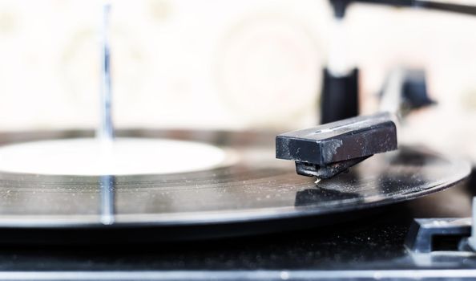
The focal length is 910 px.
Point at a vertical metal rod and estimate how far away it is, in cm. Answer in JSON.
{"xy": [106, 82], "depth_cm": 36.2}
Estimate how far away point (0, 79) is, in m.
0.475
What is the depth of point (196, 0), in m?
0.476
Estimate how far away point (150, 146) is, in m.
0.388
